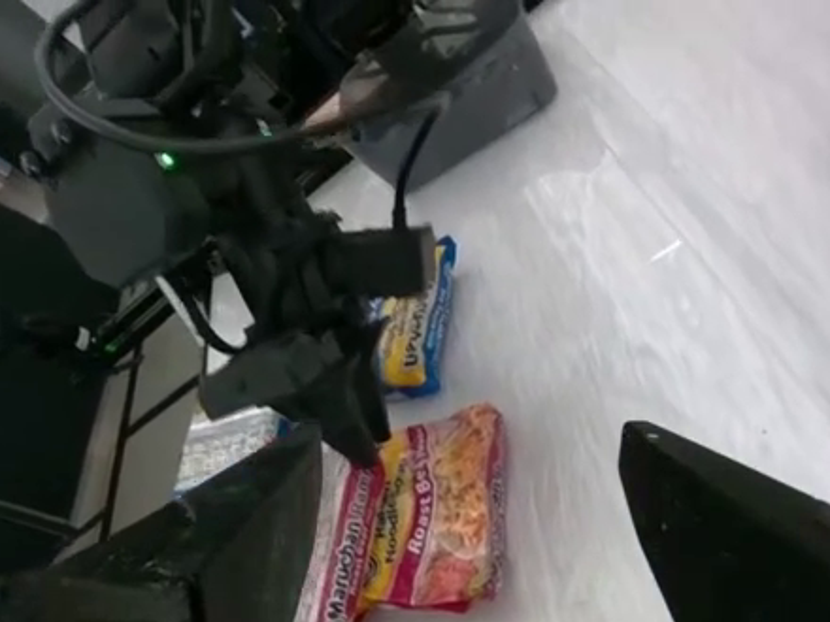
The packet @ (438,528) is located 25.9cm from the end effector's fingertips.
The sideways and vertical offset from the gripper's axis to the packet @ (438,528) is 0.6cm right and 16.9cm down.
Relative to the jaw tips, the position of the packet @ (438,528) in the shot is lower.
